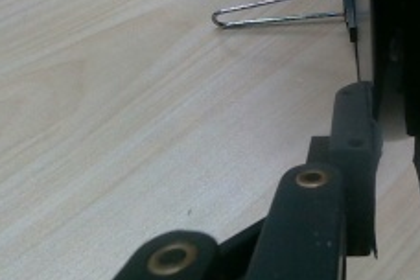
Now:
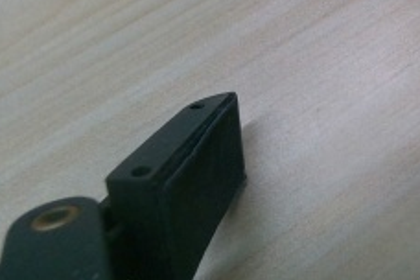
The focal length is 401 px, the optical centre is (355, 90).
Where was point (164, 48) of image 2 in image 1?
out of view
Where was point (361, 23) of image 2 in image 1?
[122, 202]
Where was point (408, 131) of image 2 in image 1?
out of view
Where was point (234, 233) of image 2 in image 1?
out of view
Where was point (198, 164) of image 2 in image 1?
on the gripper
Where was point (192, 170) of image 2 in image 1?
on the gripper
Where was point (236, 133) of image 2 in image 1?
on the gripper
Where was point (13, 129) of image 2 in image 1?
out of view
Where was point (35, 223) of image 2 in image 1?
on the gripper
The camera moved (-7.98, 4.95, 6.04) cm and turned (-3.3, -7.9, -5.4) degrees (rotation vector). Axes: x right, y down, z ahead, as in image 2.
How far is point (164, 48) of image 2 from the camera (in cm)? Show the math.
Match in image 1: out of view, so can't triangulate
Depth by eye ≈ 11.3 cm
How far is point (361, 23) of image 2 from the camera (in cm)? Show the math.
Match in image 1: (122, 202)
Lens distortion: small
With the camera's turn undone = (122, 202) rotated by (3.3, 7.9, 5.4) degrees = (186, 153)
Parallax in x = 186 - 361 = -175 px
Pixels from centre = 186 - 355 = -169 px
Depth = (focal length × move right - pixels from centre × move ahead) / parallax = (401 × (-7.98) - (-169) × 6.04) / (-175) = (-3199.98 - (-1020.76)) / (-175) = -2179.22 / (-175) = 12.5 cm
